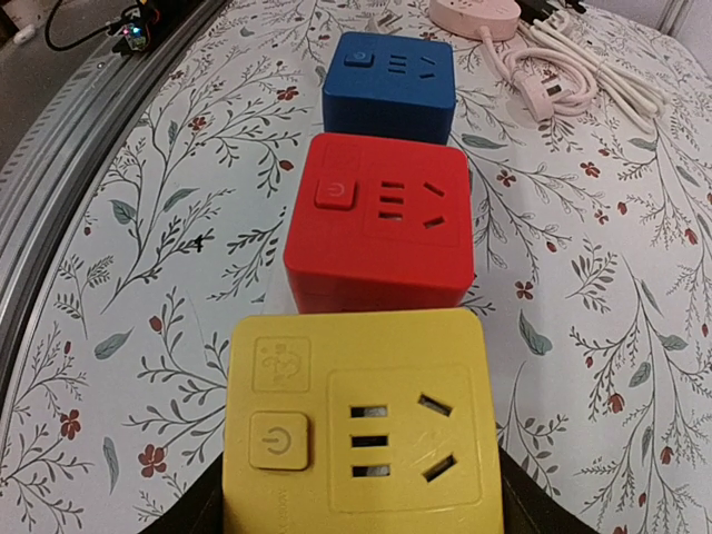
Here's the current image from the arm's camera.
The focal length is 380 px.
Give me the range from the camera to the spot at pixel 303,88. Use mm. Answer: 289
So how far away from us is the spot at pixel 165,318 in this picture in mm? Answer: 199
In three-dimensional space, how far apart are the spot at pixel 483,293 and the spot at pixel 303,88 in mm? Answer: 216
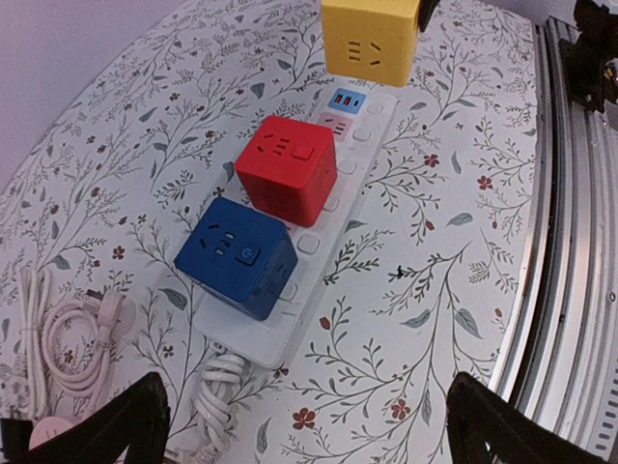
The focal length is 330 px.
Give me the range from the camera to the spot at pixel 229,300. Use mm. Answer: 196
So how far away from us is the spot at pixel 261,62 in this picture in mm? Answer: 431
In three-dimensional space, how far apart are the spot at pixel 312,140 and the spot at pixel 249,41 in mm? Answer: 336
